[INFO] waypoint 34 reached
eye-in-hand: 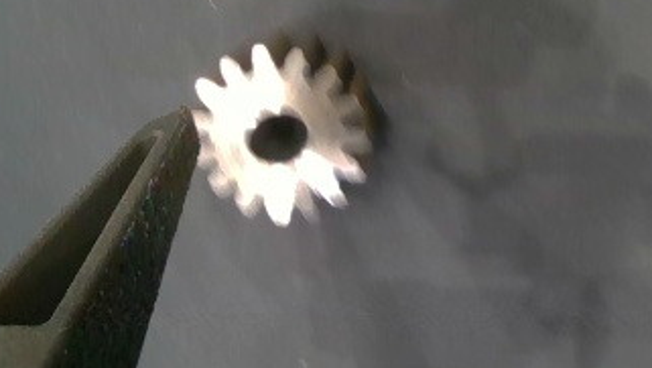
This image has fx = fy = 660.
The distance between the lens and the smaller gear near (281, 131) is 16.5 cm.
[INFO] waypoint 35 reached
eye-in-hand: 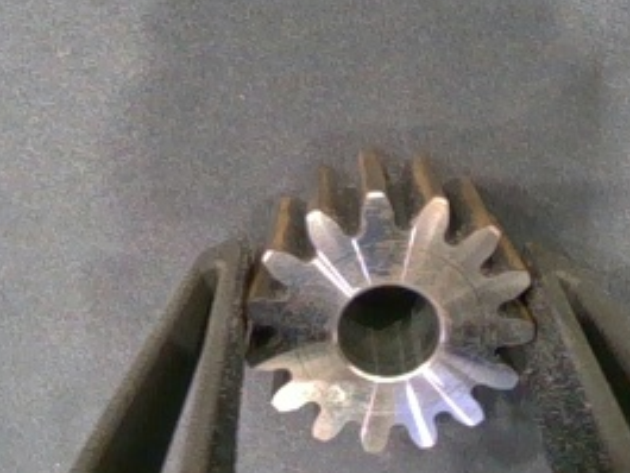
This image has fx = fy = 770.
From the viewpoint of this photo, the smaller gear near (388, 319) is 12.1 cm away.
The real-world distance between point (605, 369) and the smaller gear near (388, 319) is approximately 3.4 cm.
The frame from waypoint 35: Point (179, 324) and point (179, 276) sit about 3.4 cm from each other.
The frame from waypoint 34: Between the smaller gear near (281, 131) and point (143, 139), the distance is 5.4 cm.
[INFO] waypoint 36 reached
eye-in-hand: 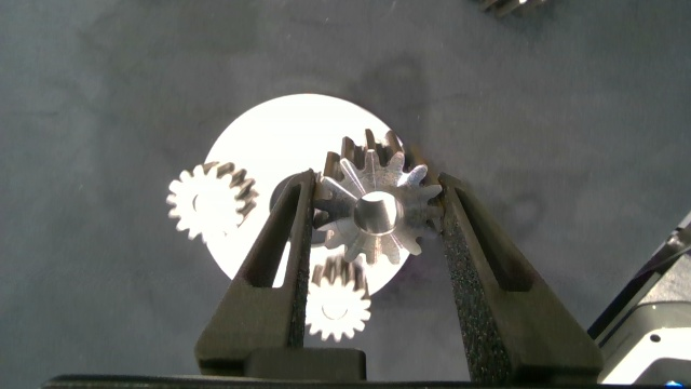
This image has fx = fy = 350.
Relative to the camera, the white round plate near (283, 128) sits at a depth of 20.4 cm.
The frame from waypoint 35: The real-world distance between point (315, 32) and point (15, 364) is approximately 8.3 cm.
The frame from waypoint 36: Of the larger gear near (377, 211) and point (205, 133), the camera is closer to the larger gear near (377, 211).
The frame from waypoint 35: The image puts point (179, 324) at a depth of 10.5 cm.
